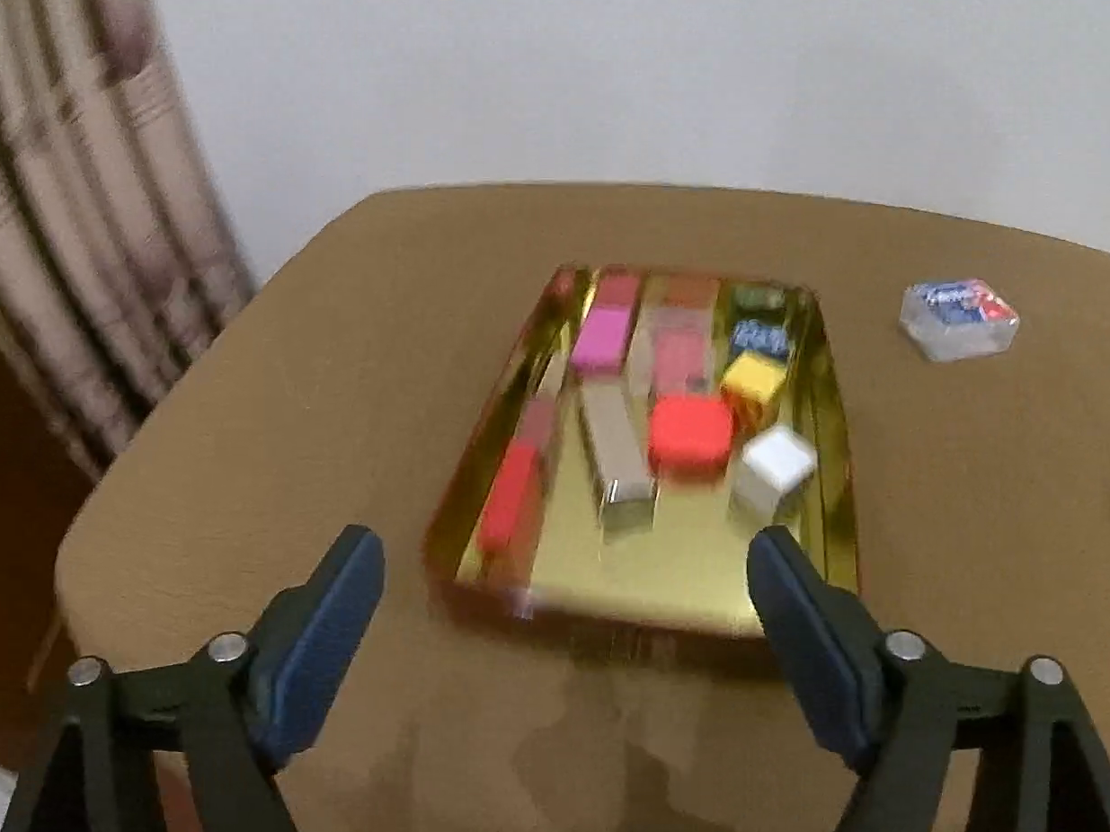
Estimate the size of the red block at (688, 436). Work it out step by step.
True span ≈ 4.7 cm
Opposite edges: (648, 435), (732, 438)
Apparent span = √((732 − 648)² + (438 − 435)²) = 84 px
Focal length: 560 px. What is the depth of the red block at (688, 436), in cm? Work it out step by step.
Depth = focal length × true span / apparent span = 560 × 4.7 / 84 = 31.3 cm
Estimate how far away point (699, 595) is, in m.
0.249
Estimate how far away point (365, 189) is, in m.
0.681
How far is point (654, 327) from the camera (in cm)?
36.4
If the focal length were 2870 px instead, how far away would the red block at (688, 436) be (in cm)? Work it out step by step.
Depth = focal length × true span / apparent span = 2870 × 4.7 / 84 = 160.6 cm
